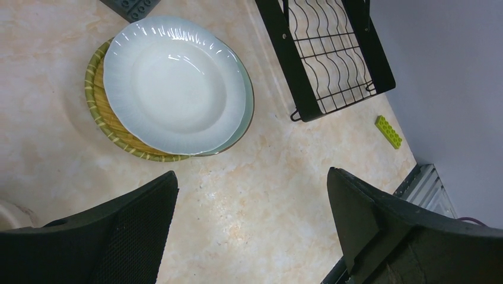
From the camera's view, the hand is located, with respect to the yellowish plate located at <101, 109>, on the right.
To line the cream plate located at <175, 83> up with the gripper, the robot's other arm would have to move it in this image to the right.
